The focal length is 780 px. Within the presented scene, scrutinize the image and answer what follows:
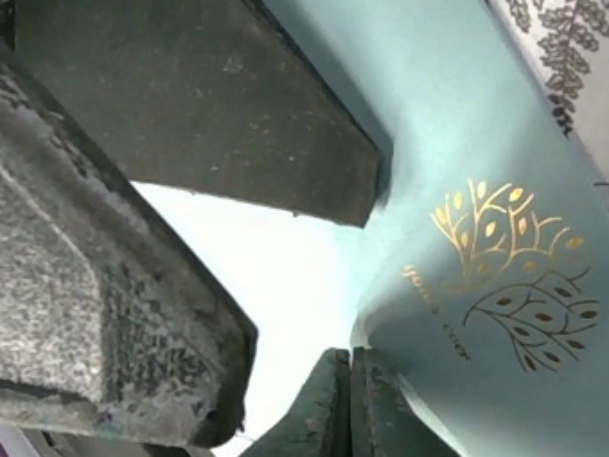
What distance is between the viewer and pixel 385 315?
14.2 cm

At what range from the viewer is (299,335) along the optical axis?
167mm

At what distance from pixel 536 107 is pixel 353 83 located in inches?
1.34

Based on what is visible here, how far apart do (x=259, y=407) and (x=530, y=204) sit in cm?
10.5

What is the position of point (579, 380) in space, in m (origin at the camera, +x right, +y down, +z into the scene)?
(0.041, 0.023, 0.113)

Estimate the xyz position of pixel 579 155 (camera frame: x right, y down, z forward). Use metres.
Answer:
(0.036, -0.009, 0.099)

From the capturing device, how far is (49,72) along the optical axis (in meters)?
0.137

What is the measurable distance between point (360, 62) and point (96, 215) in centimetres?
6.8

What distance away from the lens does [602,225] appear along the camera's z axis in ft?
0.329

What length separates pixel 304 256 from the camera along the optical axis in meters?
0.154

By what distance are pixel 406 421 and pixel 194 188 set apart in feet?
0.189

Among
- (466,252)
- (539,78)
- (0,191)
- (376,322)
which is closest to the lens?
(0,191)

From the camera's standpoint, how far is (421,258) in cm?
12.9

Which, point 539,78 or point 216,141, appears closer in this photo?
point 539,78

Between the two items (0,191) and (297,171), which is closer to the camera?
(0,191)

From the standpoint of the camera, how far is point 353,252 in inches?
5.59

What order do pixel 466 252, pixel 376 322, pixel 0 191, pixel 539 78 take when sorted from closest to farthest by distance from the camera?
pixel 0 191 → pixel 539 78 → pixel 466 252 → pixel 376 322

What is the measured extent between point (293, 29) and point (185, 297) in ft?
0.252

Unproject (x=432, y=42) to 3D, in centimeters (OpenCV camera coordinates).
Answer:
(1.8, -2.6, 11.1)

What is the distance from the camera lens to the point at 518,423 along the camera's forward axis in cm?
12.5

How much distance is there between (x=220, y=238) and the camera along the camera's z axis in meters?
0.176

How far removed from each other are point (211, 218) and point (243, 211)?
0.013 m

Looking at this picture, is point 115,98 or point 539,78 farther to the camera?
point 115,98
